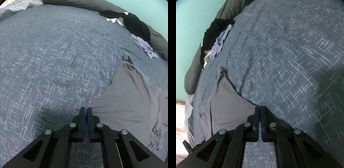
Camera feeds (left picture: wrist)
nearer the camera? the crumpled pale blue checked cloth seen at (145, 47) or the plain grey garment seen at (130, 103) plain grey garment
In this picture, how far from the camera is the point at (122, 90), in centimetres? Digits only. 15.6
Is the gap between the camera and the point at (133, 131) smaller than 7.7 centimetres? no
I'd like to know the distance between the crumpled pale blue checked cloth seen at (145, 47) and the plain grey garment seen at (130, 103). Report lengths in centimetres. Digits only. 52.7
